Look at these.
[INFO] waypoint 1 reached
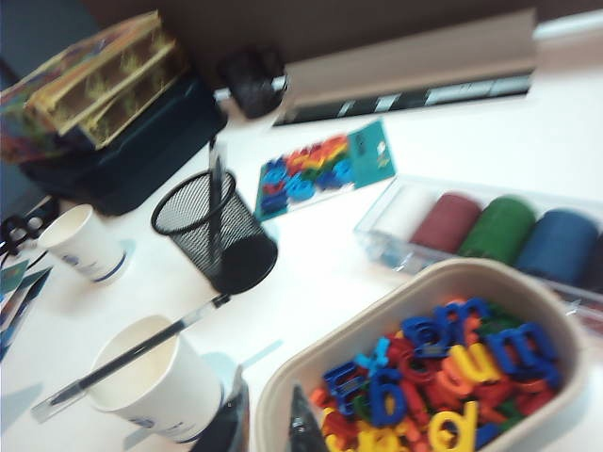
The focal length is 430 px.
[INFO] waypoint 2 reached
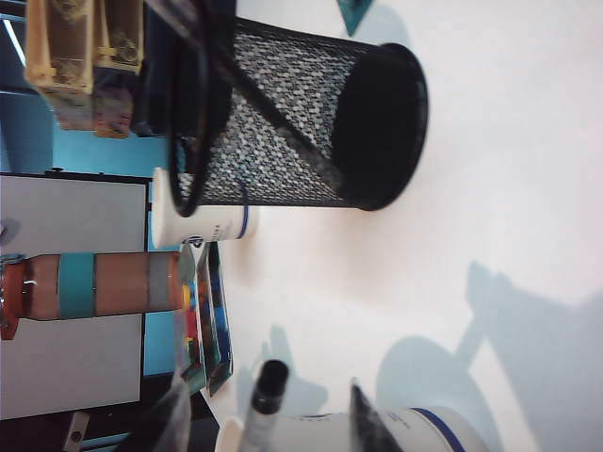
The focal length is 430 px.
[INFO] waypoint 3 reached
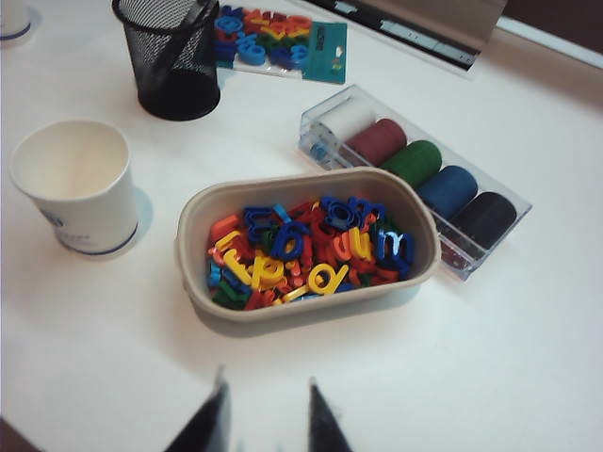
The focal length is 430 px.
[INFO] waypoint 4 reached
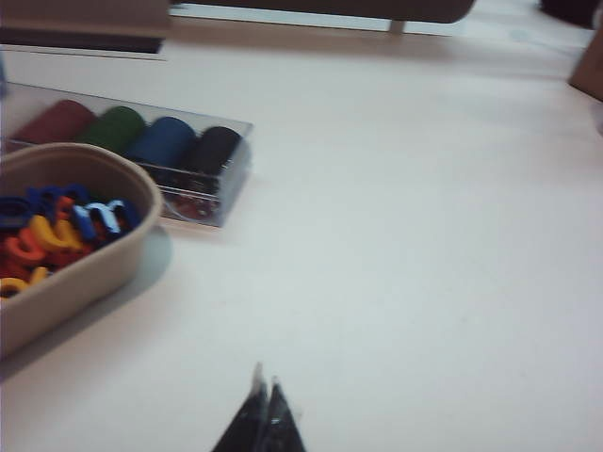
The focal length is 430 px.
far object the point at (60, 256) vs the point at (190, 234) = point at (190, 234)
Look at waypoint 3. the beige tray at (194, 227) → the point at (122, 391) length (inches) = 5
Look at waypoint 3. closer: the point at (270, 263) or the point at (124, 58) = point at (270, 263)
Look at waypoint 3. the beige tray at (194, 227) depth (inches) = 12
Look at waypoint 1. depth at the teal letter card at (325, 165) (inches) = 20
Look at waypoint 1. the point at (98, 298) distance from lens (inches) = 21
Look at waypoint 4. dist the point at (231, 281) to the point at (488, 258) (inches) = 7
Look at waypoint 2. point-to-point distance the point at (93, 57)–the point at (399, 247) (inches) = 16
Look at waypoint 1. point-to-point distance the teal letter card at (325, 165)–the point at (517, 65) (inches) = 10
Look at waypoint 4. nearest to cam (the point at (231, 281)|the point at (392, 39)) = point at (231, 281)
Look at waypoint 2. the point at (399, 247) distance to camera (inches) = 8
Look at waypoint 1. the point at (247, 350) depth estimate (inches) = 15
